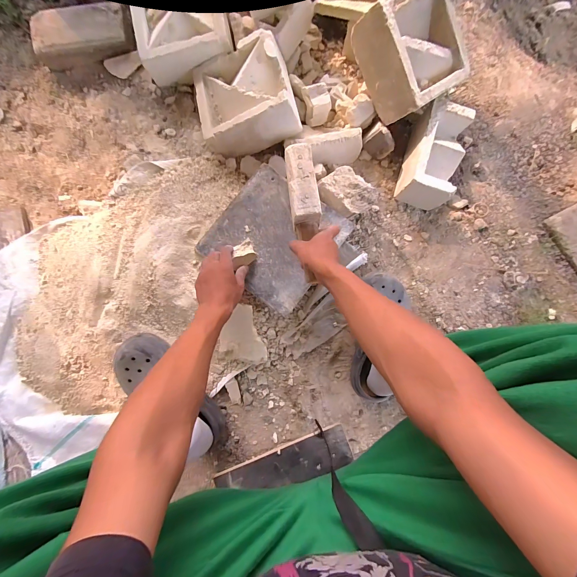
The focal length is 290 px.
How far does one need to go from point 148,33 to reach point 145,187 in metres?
0.331

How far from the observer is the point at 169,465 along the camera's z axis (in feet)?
0.840

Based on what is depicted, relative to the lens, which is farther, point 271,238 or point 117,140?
point 117,140

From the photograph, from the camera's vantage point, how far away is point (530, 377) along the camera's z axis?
0.236 metres

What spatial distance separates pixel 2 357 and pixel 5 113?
0.579 metres

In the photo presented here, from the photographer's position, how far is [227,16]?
648 millimetres

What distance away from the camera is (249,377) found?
0.632 meters

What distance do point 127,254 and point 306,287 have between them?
37.5 centimetres

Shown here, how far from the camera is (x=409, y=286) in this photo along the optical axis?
0.671 metres

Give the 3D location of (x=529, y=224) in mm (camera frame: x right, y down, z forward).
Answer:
(563, -150, 668)

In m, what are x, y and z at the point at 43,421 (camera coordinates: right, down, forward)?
(-0.512, 0.277, 0.596)

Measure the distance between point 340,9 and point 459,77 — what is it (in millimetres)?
318

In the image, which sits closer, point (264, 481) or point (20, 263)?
point (264, 481)

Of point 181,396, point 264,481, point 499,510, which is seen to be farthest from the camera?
point 264,481

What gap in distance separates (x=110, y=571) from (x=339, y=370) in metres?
0.518

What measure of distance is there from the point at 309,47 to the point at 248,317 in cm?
69.7

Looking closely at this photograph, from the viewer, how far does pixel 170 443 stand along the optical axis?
268 millimetres

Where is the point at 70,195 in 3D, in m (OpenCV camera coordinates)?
(-0.513, -0.220, 0.673)

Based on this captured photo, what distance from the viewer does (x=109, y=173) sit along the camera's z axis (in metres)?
0.674

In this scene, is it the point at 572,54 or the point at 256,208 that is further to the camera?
the point at 572,54

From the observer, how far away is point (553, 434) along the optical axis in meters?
0.217

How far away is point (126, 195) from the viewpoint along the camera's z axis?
2.109 feet

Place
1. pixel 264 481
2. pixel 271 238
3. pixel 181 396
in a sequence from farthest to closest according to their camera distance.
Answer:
1. pixel 271 238
2. pixel 264 481
3. pixel 181 396
